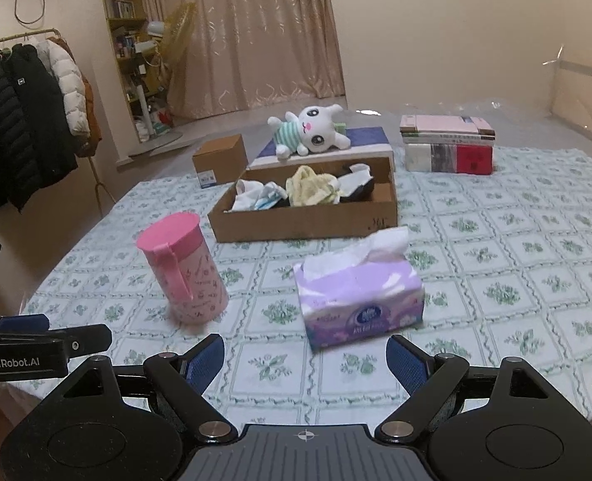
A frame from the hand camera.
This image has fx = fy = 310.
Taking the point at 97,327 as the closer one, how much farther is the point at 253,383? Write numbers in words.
Fifteen centimetres
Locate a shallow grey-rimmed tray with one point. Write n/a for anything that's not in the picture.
n/a
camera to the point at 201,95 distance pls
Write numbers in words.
Two hundred twenty-two centimetres
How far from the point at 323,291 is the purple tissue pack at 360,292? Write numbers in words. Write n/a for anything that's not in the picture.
Four centimetres
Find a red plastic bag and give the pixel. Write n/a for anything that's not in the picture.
n/a
